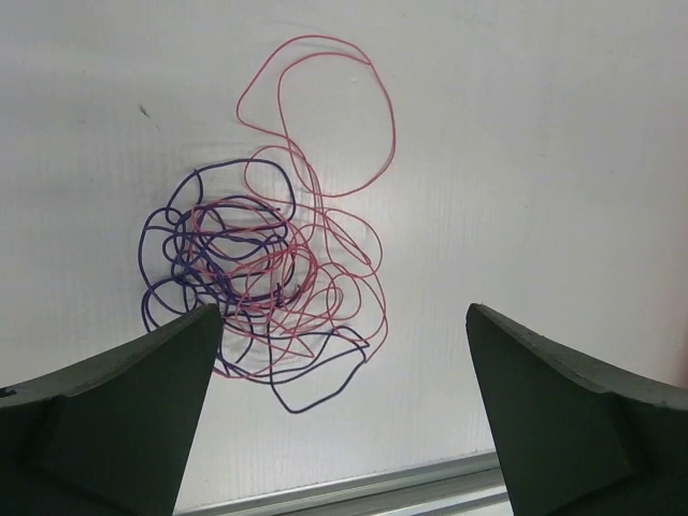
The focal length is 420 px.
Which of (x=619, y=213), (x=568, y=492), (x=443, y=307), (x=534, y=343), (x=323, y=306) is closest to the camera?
(x=568, y=492)

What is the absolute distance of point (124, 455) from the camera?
0.089 meters

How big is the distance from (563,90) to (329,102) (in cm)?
20.5

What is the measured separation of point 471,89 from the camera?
1.029ft

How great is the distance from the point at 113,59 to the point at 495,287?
318 millimetres

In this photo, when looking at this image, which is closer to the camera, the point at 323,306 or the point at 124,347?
the point at 124,347

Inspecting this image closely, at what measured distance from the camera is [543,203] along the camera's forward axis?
13.87 inches

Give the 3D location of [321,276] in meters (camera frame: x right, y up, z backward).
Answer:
(-0.005, -0.003, -0.307)

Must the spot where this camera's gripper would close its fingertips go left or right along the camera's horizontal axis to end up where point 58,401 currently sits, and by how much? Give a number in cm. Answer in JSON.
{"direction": "left", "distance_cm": 4.2}

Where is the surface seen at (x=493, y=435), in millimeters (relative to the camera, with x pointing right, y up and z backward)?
(49, -48, -123)

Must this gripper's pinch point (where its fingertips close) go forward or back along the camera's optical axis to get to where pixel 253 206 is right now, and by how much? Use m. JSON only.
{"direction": "forward", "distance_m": 0.134}

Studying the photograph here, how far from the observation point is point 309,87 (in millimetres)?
279

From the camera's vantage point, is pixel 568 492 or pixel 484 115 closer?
pixel 568 492

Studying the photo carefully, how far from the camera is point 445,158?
1.045 feet

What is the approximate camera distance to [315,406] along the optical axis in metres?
0.327

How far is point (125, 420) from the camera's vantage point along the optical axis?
8.9 centimetres

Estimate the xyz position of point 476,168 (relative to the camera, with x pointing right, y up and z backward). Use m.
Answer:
(0.117, 0.083, -0.328)

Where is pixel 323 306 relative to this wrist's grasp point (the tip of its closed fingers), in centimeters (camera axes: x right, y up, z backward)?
(-0.3, -0.8, -16.3)

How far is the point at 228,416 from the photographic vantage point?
0.308 meters

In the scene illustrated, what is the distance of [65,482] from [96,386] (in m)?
0.016

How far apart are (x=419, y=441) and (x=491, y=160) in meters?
0.242

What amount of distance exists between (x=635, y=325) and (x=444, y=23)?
346 mm

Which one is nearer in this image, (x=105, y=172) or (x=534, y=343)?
(x=534, y=343)

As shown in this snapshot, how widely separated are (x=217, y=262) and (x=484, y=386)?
7.86 inches

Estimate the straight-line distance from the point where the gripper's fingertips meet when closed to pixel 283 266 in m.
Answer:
0.152

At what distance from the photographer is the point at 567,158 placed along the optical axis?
1.151 feet

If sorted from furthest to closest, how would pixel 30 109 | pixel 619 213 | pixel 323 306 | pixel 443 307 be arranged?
1. pixel 619 213
2. pixel 443 307
3. pixel 323 306
4. pixel 30 109
